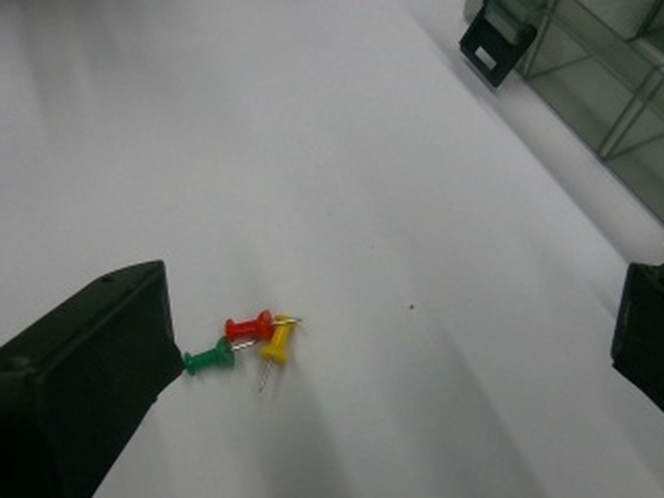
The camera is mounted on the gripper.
Please report the distance between the lens and the box at column 660, row 115.
Around 131 millimetres
Distance of the surface at column 443, row 438 from the lens?
Around 122 millimetres
I want to know how far the surface at column 32, row 227 is from the surface at column 11, row 420.
Around 132 millimetres
Which is further into the scene, the surface at column 536, row 366 or the surface at column 32, row 227?
The surface at column 32, row 227
What's the z-distance of the surface at column 28, row 216 from the camera?
Around 167 millimetres
Has the surface at column 11, row 420 got more than 20 millimetres of space between it and the camera? (yes/no)
Yes
Say whether the surface at column 430, row 30 sits closer to the lens than the surface at column 156, row 376 does. (yes/no)
No
Distance from the surface at column 443, row 438 to the box at column 660, row 115?
Around 115 millimetres
